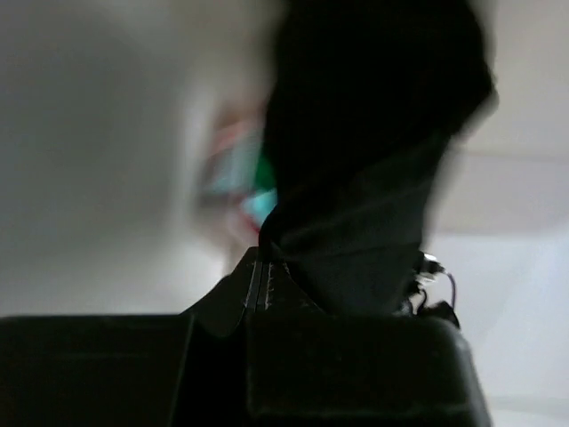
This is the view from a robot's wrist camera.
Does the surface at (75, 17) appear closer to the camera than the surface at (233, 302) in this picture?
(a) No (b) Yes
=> a
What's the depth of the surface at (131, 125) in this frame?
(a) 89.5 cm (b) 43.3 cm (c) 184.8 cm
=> b
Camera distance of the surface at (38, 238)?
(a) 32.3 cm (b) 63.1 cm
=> a
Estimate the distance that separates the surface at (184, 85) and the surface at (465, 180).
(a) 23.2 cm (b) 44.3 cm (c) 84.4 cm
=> c
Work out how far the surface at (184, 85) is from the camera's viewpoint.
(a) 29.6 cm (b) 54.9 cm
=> b
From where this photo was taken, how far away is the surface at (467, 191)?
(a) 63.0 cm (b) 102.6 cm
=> b
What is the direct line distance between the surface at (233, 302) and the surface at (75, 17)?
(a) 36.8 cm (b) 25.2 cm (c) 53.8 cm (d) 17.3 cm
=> a
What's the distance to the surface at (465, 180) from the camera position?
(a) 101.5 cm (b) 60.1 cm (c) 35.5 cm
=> a
